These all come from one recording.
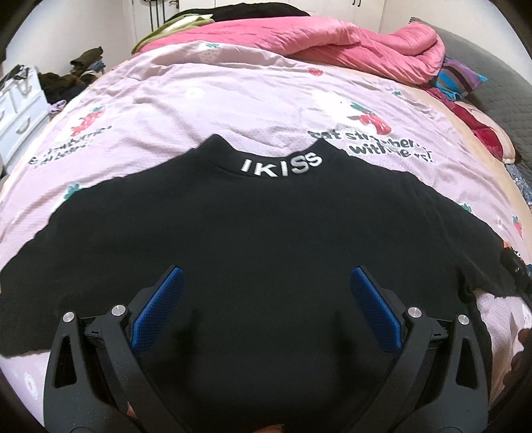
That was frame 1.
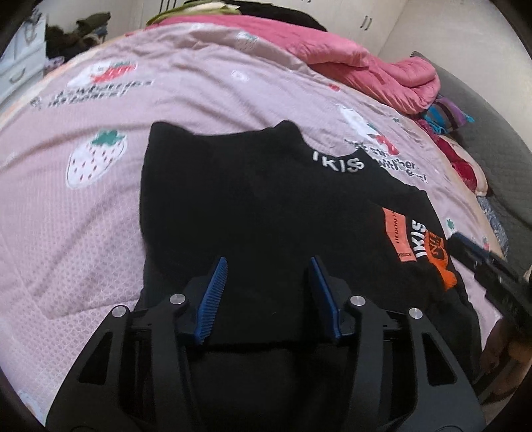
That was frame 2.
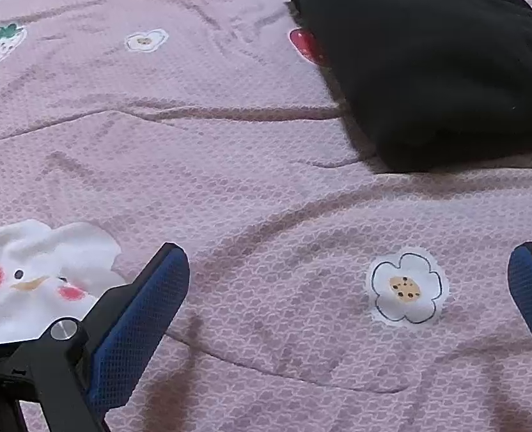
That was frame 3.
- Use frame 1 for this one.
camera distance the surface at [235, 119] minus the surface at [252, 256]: 12 cm.
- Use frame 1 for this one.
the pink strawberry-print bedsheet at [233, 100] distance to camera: 31 cm.
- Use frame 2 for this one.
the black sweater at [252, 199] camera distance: 16 cm.
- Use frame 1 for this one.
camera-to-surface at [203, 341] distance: 11 cm.
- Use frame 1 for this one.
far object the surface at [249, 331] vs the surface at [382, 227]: The surface at [382, 227].
